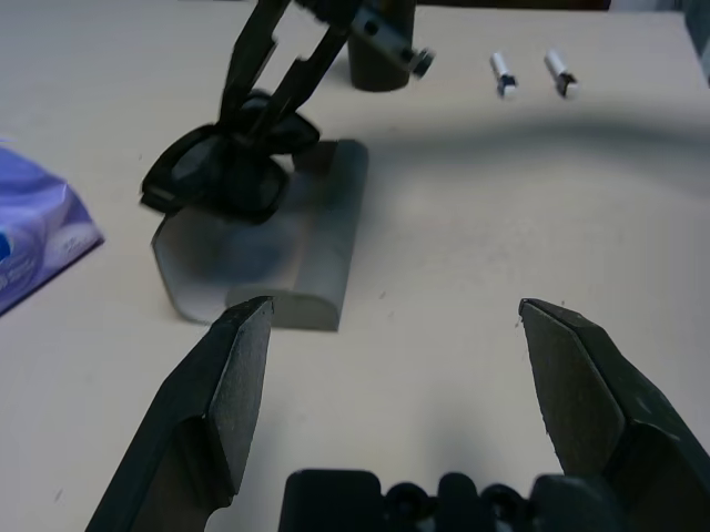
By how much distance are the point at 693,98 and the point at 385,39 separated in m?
0.320

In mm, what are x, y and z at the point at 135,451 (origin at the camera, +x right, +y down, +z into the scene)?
(-36, 29, 69)

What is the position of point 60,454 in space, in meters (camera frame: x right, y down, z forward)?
(-0.124, 0.076, 0.176)

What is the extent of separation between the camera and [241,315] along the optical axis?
0.347 ft

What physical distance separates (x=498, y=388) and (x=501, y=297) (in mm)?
53

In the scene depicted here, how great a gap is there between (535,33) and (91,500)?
609 mm

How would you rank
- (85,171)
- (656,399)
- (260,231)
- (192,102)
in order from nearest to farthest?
1. (656,399)
2. (260,231)
3. (85,171)
4. (192,102)

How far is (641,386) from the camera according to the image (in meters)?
0.078

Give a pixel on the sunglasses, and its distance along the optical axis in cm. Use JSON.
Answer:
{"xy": [227, 166], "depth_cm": 21.0}

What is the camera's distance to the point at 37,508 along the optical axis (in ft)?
0.530

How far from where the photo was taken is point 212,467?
3.18 inches

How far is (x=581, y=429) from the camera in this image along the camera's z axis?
0.280 ft

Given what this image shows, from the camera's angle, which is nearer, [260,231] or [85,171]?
[260,231]

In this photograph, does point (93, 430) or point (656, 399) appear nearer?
point (656, 399)

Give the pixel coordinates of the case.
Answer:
(293, 261)

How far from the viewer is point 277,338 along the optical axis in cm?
21.2

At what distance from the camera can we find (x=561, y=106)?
1.226ft

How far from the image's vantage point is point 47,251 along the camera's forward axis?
0.245 meters

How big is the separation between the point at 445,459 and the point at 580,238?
0.155 meters
